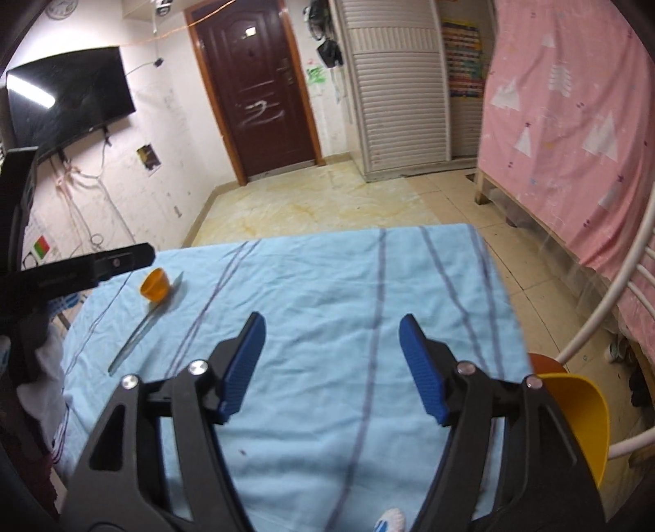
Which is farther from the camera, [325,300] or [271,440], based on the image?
[325,300]

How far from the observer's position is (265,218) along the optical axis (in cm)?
185.4

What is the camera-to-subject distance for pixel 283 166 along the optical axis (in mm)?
2434

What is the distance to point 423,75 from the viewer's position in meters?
1.394

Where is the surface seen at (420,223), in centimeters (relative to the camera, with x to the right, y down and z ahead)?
(53.7, -21.1, 146.4)

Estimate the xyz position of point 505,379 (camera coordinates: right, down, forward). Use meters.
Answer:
(0.116, 0.081, 0.124)

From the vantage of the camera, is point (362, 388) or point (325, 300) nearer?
point (362, 388)

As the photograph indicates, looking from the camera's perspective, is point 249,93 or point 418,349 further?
point 249,93

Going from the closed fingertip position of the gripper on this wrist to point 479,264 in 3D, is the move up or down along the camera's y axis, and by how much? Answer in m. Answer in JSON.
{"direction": "up", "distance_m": 0.030}

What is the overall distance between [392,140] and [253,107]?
1.338 m

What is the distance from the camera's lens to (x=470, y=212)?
1.454m

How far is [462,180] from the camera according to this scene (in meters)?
1.764

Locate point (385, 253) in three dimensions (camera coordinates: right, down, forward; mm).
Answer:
(49, -4, 232)

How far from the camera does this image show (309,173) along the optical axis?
7.649 feet

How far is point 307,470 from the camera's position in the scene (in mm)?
109

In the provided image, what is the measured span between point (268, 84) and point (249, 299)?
236.8 centimetres

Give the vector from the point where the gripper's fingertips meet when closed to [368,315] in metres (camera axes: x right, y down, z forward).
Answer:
(0.026, 0.008, 0.058)

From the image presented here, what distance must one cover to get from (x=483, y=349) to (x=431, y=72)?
1984 millimetres

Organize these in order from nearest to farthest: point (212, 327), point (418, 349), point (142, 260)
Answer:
point (418, 349), point (142, 260), point (212, 327)

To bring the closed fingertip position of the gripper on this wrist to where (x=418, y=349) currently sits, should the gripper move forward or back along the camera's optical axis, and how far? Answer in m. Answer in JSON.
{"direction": "back", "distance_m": 0.036}

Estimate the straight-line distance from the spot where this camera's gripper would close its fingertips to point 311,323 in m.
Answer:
0.068

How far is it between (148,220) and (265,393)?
1.655 meters

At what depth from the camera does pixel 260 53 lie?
5.392ft

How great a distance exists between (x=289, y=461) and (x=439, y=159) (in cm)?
220.0

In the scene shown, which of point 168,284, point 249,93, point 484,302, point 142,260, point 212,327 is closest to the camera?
point 142,260

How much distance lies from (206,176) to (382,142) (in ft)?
5.789

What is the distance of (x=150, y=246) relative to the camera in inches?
6.10
